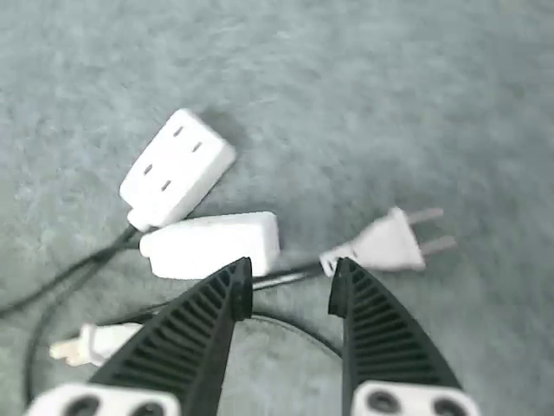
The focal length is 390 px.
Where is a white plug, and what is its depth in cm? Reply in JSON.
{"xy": [187, 156], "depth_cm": 17.7}
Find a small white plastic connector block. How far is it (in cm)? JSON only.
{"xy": [191, 249], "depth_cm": 16.7}
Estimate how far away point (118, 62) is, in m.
0.214
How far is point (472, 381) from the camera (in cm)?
15.4
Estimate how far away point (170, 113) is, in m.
0.202
